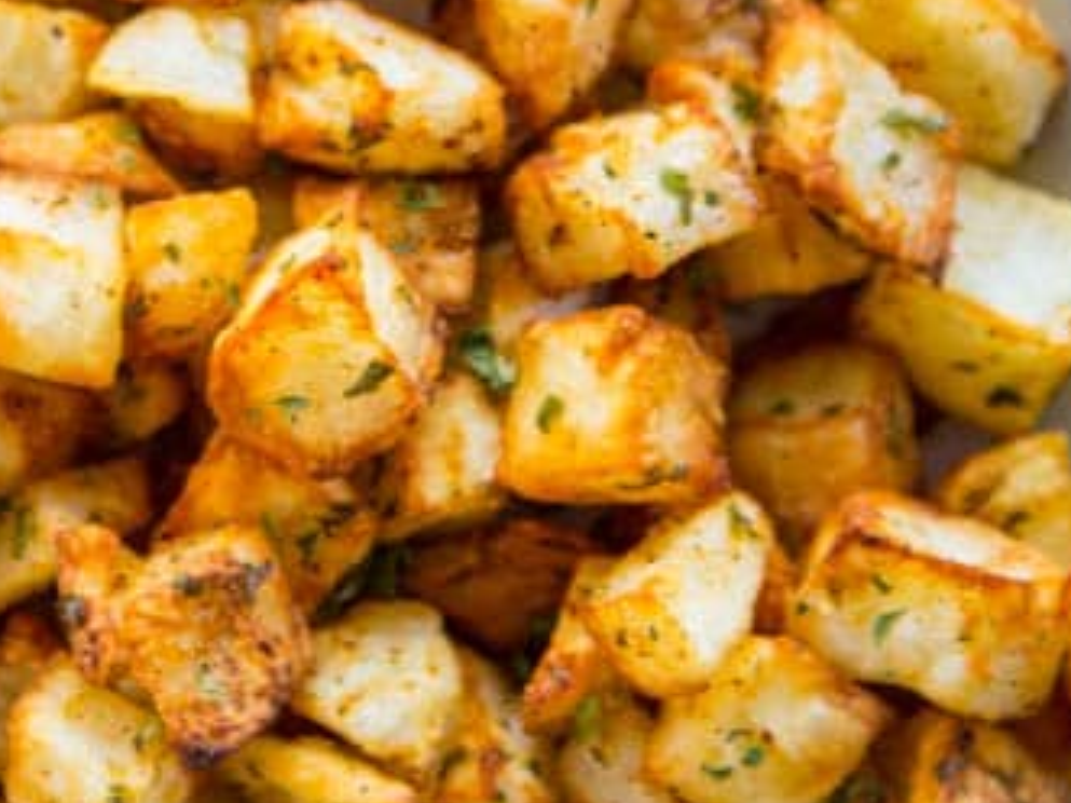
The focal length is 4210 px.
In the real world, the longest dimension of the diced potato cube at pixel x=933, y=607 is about 2.1 cm.
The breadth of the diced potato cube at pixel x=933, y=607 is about 1.4 cm.
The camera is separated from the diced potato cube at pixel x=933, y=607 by 32.3 cm.
